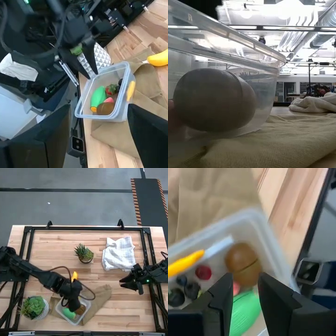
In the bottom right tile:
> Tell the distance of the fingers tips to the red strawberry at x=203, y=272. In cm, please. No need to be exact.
About 13 centimeters
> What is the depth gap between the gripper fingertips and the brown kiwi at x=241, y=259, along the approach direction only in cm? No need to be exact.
About 9 centimeters
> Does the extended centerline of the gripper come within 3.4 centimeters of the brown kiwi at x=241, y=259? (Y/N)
Y
